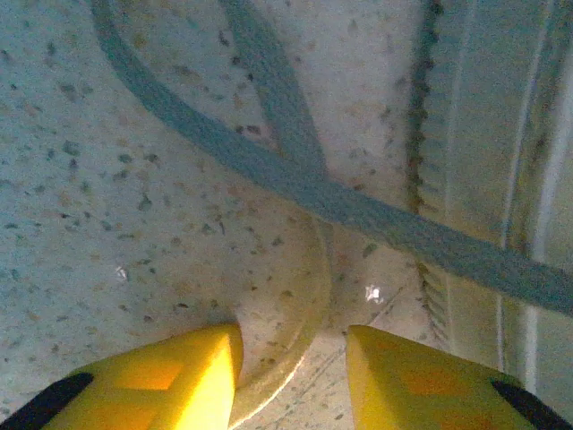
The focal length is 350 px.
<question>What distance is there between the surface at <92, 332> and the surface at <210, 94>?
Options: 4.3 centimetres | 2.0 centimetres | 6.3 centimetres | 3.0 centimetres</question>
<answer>6.3 centimetres</answer>
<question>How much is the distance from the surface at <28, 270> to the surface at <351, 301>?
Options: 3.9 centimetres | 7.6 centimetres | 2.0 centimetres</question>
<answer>7.6 centimetres</answer>
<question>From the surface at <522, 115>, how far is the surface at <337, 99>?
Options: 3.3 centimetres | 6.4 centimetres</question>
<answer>3.3 centimetres</answer>
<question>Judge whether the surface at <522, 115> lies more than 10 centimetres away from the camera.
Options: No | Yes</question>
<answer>No</answer>
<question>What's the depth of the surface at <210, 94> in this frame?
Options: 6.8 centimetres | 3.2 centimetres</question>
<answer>6.8 centimetres</answer>
